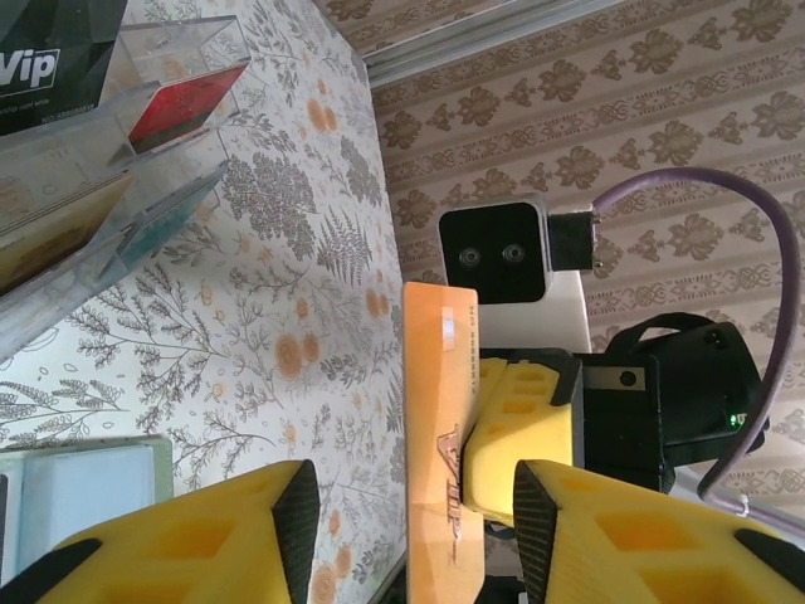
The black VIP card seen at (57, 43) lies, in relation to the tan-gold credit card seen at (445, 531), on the left side of it in the image.
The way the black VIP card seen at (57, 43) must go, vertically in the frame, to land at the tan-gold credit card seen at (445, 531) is down.
